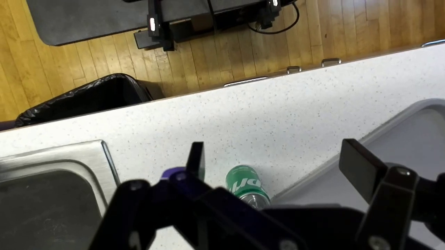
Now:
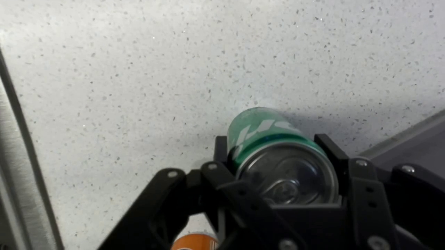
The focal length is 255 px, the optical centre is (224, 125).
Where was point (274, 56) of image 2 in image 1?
[246, 139]
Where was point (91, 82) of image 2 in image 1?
[154, 159]
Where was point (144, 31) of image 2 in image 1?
[181, 133]
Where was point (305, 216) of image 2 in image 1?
on the gripper
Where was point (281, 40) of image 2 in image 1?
[249, 132]
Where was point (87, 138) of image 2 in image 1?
hidden
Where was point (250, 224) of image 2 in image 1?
on the gripper
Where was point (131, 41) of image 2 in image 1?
[174, 138]
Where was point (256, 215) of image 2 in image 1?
on the gripper
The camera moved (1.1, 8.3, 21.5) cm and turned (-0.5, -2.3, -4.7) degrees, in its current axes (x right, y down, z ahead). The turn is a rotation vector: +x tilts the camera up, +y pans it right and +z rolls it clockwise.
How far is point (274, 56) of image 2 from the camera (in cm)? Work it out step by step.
In image 1: (246, 139)
Lens distortion: small
With the camera's turn undone = (246, 139) rotated by (0.5, 2.3, 4.7) degrees = (255, 139)
Disparity in y = 139 - 56 = 83 px
Pixels from centre = 139 - 125 = 14 px
Depth = (focal length * move down - pixels from centre * move ahead) / disparity = (255 * 8.3 - 14 * 21.5) / 83 = (2116.5 - 301) / 83 = 1815.5 / 83 = 21.9 cm
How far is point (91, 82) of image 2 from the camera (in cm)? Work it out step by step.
In image 1: (154, 159)
Lens distortion: small
With the camera's turn undone = (154, 159) rotated by (0.5, 2.3, 4.7) degrees = (163, 151)
Disparity in x = 163 - 91 = 72 px
Pixels from centre = 163 - 224 = -61 px
Depth = (focal length * move right - pixels from centre * move ahead) / disparity = (255 * 1.1 - (-61) * 21.5) / 72 = (280.5 - (-1311.5)) / 72 = 1592 / 72 = 22.1 cm
